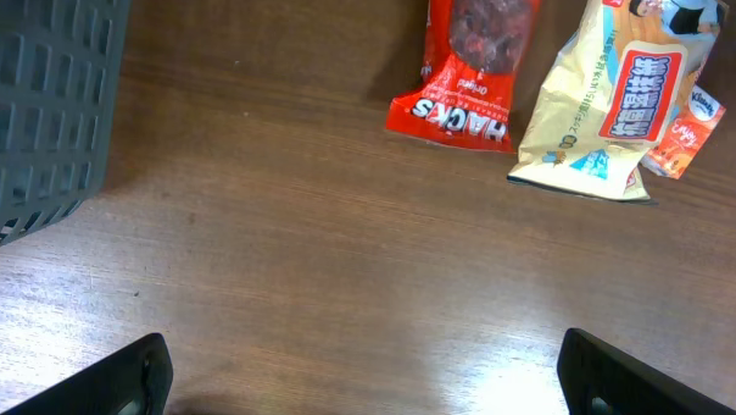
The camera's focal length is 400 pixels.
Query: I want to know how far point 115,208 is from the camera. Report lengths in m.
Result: 0.364 m
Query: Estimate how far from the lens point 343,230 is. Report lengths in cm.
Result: 38.0 cm
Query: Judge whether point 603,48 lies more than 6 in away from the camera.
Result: yes
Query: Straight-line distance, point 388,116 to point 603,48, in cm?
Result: 19.7 cm
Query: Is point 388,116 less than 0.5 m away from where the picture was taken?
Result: yes
